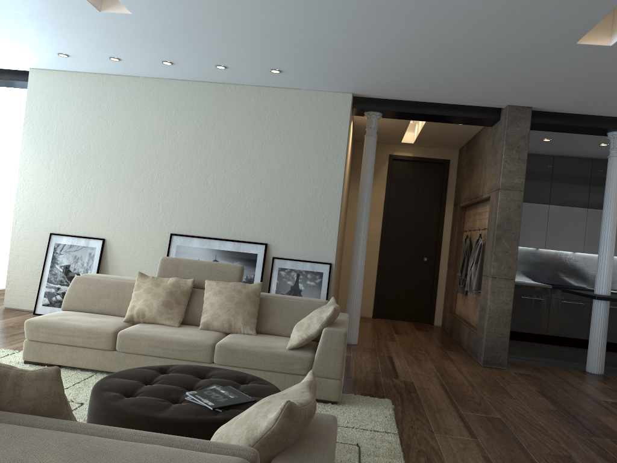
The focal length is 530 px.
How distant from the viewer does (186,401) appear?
276 centimetres

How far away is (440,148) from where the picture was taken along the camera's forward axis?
356 inches

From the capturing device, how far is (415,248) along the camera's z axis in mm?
9135

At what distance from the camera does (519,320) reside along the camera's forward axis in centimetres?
824

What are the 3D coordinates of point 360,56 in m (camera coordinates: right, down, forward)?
(0.49, -1.64, 5.03)

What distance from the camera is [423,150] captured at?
9.07 meters

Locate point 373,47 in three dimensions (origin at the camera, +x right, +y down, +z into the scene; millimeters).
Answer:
(582, -1634, 4760)

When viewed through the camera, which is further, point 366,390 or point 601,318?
point 601,318

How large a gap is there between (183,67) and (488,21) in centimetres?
337

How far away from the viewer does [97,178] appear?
653cm

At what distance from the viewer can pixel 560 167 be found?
863cm

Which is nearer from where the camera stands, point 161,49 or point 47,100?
point 161,49

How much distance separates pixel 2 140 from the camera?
828cm

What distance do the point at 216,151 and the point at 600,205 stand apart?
6.20m

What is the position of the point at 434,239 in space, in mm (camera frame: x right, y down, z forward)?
(2142, 128, 9110)

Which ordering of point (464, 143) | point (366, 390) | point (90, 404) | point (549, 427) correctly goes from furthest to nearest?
point (464, 143), point (366, 390), point (549, 427), point (90, 404)

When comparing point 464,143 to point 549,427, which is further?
point 464,143

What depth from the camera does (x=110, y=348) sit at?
4188 millimetres

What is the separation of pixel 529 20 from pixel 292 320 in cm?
298

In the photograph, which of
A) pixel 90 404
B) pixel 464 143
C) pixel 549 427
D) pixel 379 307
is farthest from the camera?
pixel 379 307

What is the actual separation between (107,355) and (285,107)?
3.51 metres

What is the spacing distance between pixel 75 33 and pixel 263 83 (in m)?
2.05

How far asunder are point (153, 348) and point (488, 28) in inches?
141
